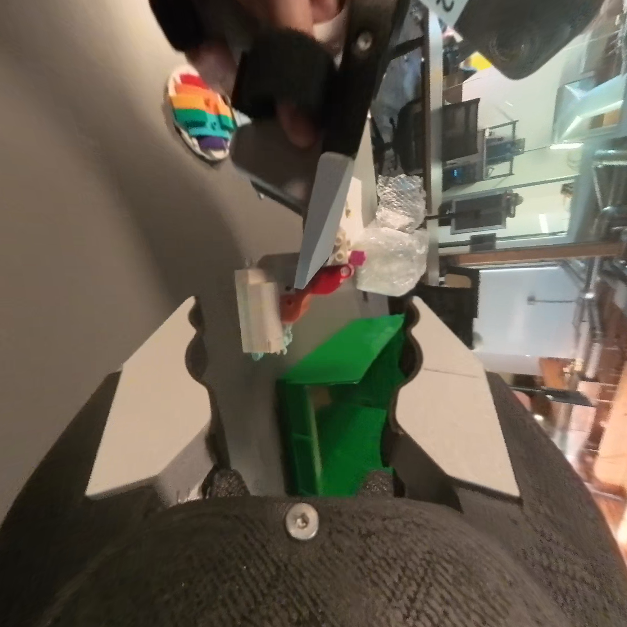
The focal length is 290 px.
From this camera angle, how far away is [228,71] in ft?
0.475

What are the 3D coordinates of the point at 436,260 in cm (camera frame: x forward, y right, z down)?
(261.3, 108.4, -46.0)

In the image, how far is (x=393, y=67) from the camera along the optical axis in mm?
3846

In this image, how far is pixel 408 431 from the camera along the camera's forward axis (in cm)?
7.0

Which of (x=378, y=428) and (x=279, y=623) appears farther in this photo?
(x=378, y=428)

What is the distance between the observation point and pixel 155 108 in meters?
0.204

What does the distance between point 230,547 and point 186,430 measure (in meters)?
0.030

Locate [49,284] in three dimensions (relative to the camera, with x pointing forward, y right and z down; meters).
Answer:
(0.151, -0.141, -0.015)

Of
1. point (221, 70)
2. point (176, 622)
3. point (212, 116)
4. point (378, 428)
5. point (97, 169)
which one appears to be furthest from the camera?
point (378, 428)

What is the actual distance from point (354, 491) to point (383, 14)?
0.455 meters

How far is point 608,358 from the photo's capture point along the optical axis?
4905 millimetres

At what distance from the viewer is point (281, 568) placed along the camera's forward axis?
0.143 ft

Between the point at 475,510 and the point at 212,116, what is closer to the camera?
the point at 475,510

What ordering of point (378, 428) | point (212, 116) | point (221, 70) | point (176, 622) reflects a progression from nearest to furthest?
point (176, 622) → point (221, 70) → point (212, 116) → point (378, 428)

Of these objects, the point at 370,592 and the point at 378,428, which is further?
the point at 378,428

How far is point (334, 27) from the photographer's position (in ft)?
0.443

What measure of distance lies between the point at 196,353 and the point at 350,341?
1.073 ft

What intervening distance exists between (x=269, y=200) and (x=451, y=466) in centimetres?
31.3

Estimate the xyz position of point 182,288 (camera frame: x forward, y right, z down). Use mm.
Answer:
(224, -102, -19)

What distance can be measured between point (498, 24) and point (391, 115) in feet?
14.656

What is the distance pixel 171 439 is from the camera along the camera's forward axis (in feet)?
0.218

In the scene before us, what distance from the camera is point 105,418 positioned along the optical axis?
7.1 centimetres

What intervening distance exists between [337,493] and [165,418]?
39.4 centimetres
